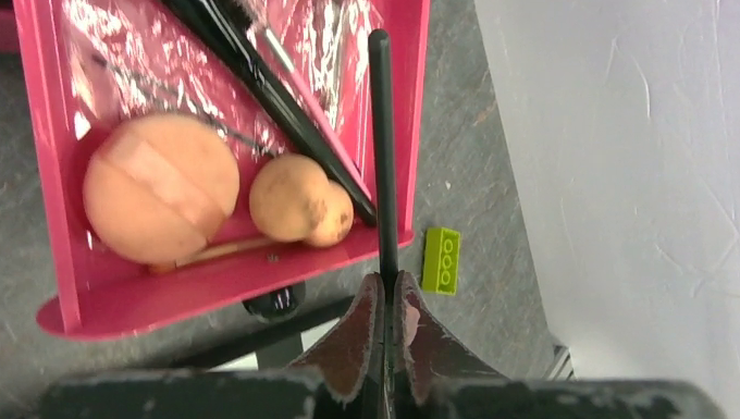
i need the depth for the spot at pixel x=520, y=134
No need to be exact.
Answer:
approx. 63cm
i need the depth for the spot at pixel x=320, y=184
No need to be exact.
Answer:
approx. 21cm
i need the depth for the spot at pixel x=93, y=324
No need to be exact.
Answer:
approx. 16cm
i need the depth for the spot at pixel x=581, y=281
No need to be exact.
Answer:
approx. 65cm
